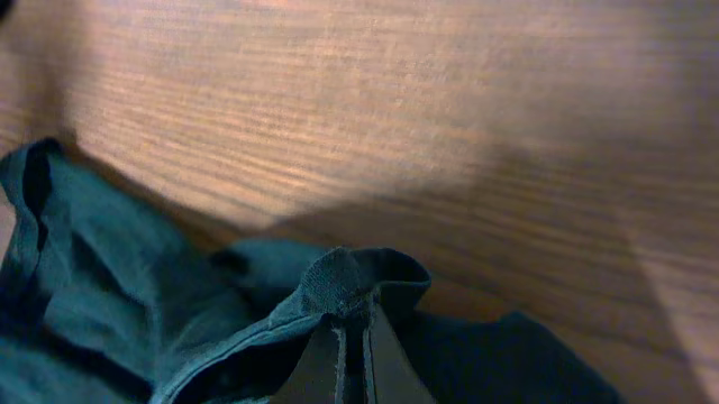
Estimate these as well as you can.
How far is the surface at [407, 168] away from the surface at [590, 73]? 9.5 cm
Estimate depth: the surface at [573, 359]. 15.4 cm
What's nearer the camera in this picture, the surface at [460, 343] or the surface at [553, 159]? the surface at [460, 343]
